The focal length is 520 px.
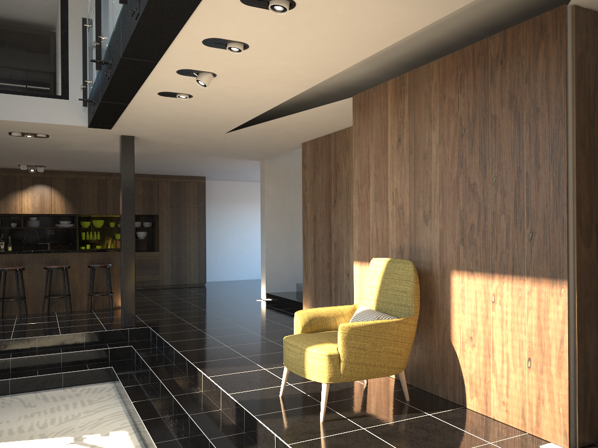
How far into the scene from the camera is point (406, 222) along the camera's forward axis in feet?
14.7

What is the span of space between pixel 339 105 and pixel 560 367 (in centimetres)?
351

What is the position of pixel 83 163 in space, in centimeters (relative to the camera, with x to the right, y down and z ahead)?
(-426, -133, 1022)

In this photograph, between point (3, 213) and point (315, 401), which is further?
point (3, 213)

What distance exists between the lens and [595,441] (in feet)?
10.5

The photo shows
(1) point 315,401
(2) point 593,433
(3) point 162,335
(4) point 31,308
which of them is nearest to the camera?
(2) point 593,433

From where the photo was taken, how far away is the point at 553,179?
320cm

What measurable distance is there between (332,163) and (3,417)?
16.0 feet

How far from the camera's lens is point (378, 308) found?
4.26 meters

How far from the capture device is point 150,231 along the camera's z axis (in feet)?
42.6

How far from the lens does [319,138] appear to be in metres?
7.52

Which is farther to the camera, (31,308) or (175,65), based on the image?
(31,308)

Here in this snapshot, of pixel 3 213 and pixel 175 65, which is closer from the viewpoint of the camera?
pixel 175 65

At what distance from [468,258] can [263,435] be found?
1.94m

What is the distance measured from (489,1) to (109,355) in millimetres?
5894

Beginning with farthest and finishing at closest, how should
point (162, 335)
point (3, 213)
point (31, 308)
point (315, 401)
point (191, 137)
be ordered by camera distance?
point (3, 213) > point (31, 308) > point (191, 137) > point (162, 335) > point (315, 401)

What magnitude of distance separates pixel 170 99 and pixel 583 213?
12.9ft

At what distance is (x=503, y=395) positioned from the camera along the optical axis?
3.55 meters

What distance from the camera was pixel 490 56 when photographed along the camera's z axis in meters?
3.63

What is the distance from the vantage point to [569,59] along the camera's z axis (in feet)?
10.3

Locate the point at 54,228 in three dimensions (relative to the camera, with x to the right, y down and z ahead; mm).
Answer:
(-5662, -49, 11997)

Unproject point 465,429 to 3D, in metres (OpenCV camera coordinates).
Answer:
(1.11, 1.32, 3.46)

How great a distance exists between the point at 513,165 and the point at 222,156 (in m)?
6.63
